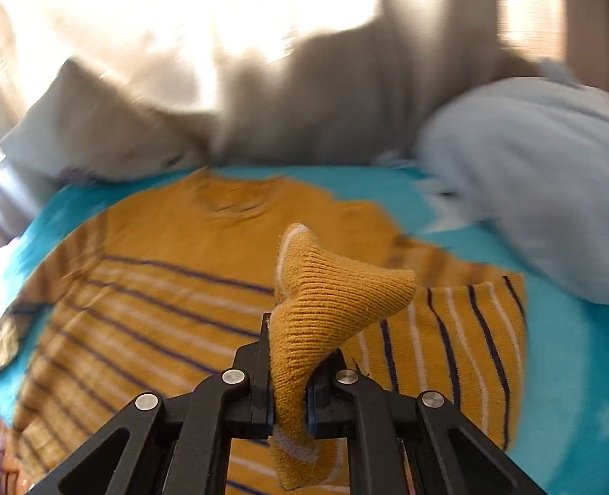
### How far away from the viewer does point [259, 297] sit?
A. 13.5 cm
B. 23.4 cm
B

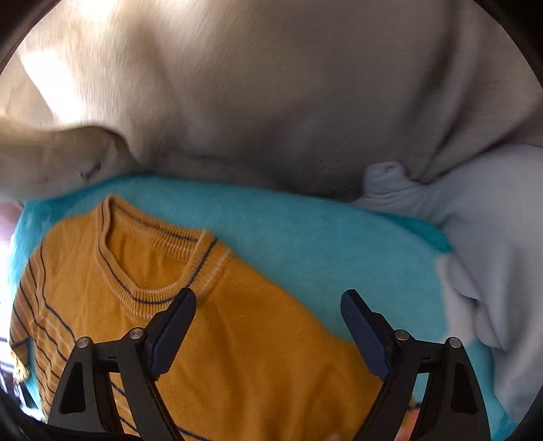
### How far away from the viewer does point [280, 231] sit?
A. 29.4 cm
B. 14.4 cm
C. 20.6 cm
B

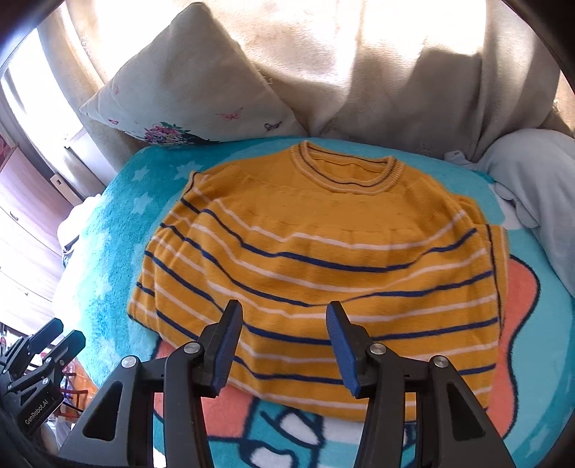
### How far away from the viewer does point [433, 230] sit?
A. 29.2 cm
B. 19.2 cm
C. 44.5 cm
B

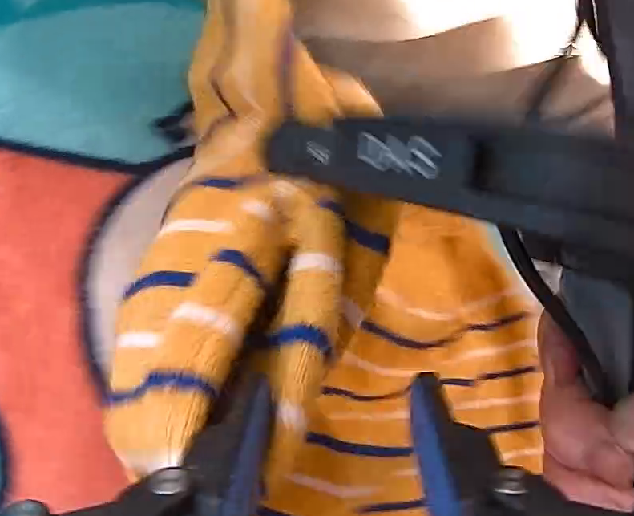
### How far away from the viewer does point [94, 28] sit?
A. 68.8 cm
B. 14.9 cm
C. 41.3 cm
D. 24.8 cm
D

